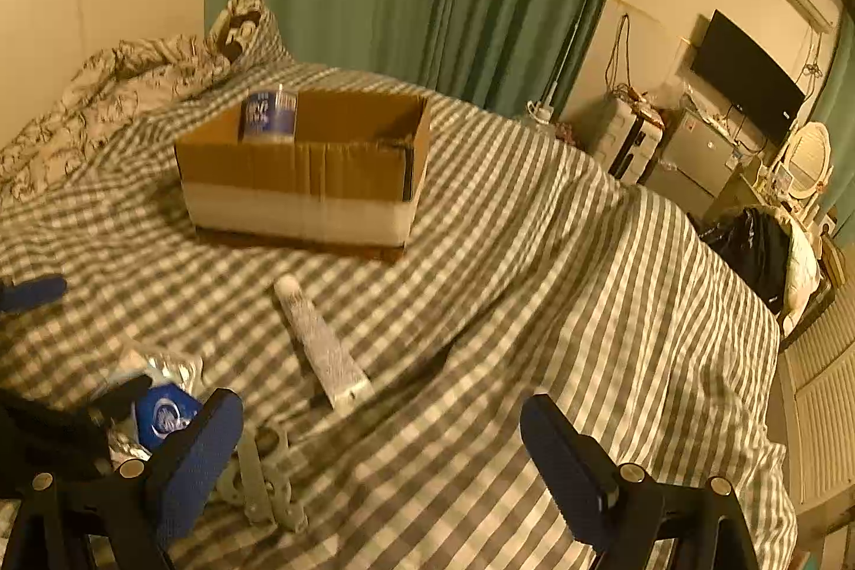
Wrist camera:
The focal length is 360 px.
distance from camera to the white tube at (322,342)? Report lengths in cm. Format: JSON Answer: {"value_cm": 26.6}
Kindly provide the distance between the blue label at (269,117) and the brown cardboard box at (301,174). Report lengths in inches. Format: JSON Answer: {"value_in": 5.6}
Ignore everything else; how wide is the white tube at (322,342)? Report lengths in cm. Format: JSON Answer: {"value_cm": 3.0}
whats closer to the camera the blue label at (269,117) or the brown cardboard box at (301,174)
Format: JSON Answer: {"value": "brown cardboard box"}
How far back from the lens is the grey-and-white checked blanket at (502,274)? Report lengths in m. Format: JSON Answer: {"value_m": 0.342}
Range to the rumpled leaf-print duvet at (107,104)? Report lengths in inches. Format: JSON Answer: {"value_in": 17.3}
